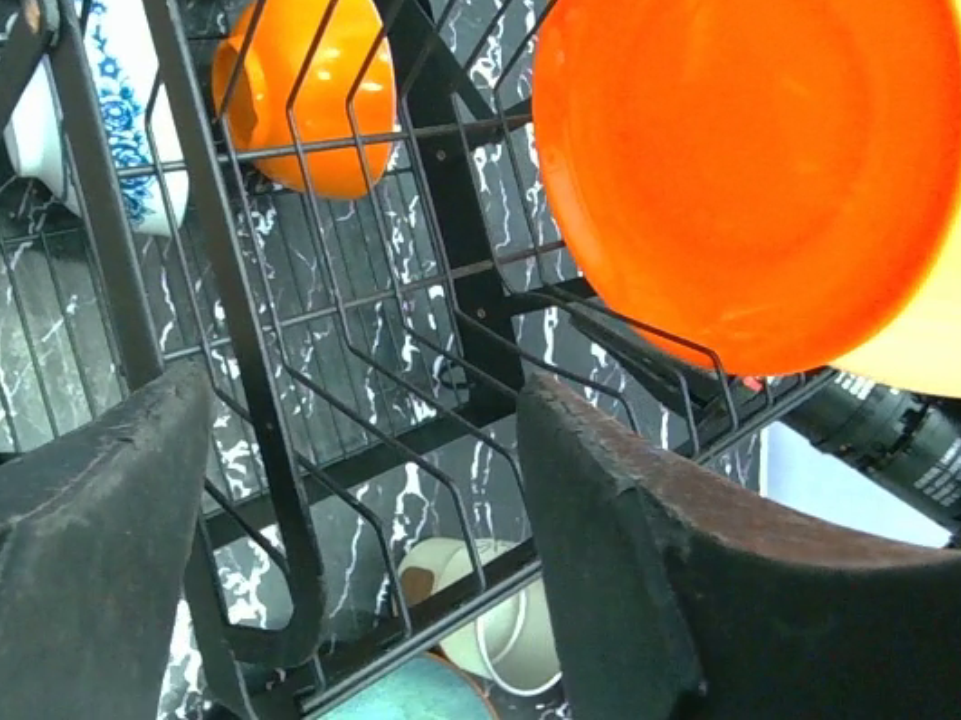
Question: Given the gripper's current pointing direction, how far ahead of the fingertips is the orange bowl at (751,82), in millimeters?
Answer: Estimated 102 millimeters.

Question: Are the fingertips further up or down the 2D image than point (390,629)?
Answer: In the 2D image, the fingertips appear further up.

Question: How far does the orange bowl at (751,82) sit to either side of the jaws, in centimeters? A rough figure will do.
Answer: 11 centimeters to the right or so.

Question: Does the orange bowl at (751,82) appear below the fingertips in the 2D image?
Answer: No.

